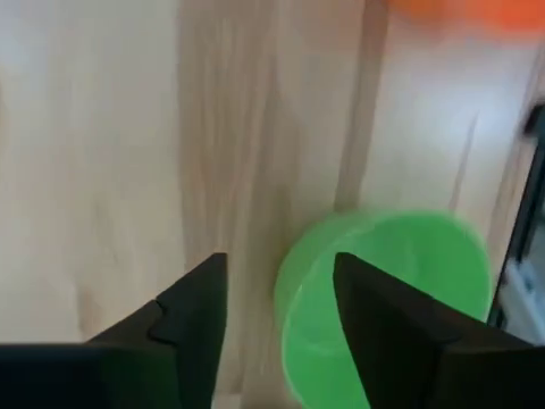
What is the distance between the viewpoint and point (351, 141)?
0.207m

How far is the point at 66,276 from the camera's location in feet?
0.561

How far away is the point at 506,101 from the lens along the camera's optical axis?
0.238 m

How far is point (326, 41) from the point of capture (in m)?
0.186

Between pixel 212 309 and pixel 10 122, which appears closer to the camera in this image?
pixel 212 309

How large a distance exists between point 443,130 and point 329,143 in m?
0.076

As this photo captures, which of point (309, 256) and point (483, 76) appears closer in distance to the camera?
point (309, 256)

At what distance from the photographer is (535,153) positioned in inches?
9.90

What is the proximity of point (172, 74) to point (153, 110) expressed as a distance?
0.060 feet

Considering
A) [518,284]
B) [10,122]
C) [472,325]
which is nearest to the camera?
[472,325]

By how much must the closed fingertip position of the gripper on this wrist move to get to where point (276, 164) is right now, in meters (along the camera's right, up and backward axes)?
(-0.002, 0.041, -0.084)

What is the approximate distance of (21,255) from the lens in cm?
16.1

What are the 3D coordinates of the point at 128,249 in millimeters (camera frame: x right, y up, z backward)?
(-72, -22, -179)

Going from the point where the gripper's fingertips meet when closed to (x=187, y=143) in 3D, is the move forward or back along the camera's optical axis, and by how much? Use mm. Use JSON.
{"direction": "forward", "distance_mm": 65}

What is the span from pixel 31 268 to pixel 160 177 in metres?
0.074

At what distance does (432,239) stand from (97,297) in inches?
6.94

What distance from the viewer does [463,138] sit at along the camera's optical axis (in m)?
0.234

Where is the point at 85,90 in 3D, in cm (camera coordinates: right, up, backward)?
(-8.1, 4.9, -15.3)

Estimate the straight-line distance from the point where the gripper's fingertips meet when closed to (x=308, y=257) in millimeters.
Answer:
76

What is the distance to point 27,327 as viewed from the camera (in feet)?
0.560

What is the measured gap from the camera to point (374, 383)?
8.3 cm

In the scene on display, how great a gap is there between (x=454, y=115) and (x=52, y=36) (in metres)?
0.215

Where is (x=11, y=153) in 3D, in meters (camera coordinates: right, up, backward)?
(-0.111, 0.022, -0.150)

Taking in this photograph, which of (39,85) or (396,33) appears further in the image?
(396,33)

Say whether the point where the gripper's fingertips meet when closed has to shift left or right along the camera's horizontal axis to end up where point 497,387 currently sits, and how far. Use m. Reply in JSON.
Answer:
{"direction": "right", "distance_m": 0.025}

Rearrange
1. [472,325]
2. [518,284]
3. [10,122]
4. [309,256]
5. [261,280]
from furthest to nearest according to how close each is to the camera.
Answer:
[518,284] → [261,280] → [309,256] → [10,122] → [472,325]

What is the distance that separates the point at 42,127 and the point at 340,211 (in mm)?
157
